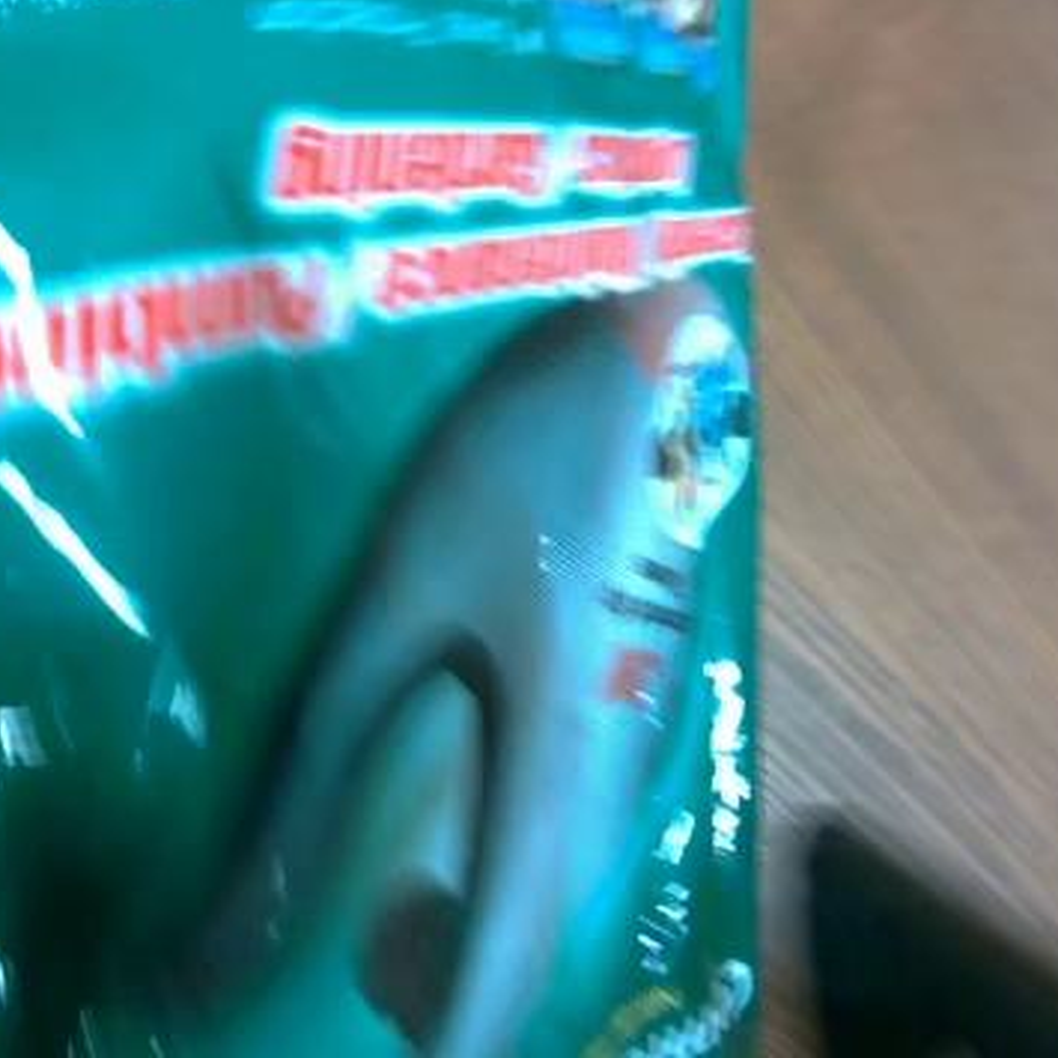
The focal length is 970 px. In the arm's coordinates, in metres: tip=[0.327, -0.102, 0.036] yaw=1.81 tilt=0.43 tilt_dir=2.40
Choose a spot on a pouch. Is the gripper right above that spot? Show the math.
Pouch: pixel (326, 433)
Where the gripper would land: (345, 807)
Offset right in the picture ≈ -0.001 m
Offset up in the picture ≈ 0.040 m
Picture right, in the arm's axes = (cos(yaw), sin(yaw)) = (cos(1.81), sin(1.81)) = (-0.237, 0.972)
Picture up, in the arm's axes = (-sin(yaw), cos(yaw)) = (-0.972, -0.237)
Move = offset right × picture right + offset up × picture up = -0.001 × (-0.237, 0.972) + 0.040 × (-0.972, -0.237) = (-0.039, -0.010) m
Target = tip + move = (0.327, -0.102) + (-0.039, -0.010) = (0.288, -0.112) m
Length of the move = √((-0.039)² + (-0.010)²) = 0.040 m
Lined up (within 0.02 m)? 0.040 ≥ 0.02, so no
